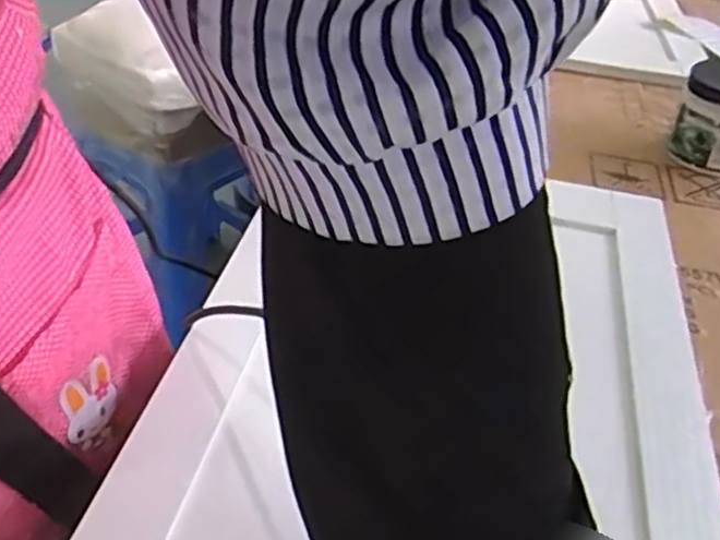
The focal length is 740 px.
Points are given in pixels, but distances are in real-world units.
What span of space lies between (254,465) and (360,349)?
194mm

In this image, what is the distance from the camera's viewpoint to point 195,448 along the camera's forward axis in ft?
1.226

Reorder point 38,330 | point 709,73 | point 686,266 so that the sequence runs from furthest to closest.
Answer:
point 709,73, point 686,266, point 38,330

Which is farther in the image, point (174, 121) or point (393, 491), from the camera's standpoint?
point (174, 121)

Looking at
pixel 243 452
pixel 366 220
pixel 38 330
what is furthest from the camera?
pixel 243 452

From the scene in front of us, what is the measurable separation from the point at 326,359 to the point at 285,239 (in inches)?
1.40

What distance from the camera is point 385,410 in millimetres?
201

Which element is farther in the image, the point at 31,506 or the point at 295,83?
the point at 31,506

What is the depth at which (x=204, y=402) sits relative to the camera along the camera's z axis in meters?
0.392

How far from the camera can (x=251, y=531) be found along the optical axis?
0.337m

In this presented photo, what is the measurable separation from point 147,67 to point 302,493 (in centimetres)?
104.5

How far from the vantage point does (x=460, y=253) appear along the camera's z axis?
0.171m

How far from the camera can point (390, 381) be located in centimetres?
19.6

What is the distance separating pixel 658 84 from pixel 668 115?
68 mm

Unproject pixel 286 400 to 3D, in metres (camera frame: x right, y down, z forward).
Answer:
(-0.022, 0.040, 0.222)

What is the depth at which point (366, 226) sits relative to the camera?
172mm

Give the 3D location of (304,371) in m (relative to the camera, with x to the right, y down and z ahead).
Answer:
(-0.016, 0.030, 0.212)

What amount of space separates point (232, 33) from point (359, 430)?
113 mm

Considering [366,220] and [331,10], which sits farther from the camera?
[366,220]

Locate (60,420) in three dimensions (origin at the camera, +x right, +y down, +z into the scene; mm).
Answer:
(-153, 77, 369)

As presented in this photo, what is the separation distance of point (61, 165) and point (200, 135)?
0.936m

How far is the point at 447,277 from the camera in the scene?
0.173m

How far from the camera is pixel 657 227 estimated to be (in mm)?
558
